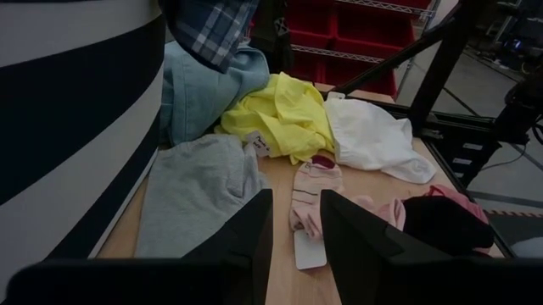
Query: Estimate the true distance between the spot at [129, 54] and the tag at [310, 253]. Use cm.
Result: 27.6 cm
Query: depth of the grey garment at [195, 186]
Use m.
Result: 0.388 m
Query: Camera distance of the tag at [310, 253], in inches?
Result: 12.9 in
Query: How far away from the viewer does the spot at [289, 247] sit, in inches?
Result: 13.2 in
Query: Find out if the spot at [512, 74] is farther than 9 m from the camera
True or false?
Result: False
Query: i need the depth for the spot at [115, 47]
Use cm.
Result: 19.2 cm
